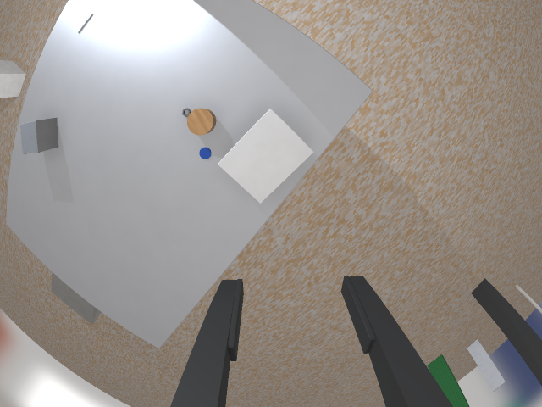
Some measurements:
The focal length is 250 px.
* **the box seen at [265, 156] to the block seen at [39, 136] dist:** 0.449 m
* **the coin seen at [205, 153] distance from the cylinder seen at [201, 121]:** 0.056 m
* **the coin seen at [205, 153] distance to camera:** 0.394 m
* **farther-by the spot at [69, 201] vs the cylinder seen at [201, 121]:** 0.071 m
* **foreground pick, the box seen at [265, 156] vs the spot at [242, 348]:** The box seen at [265, 156]
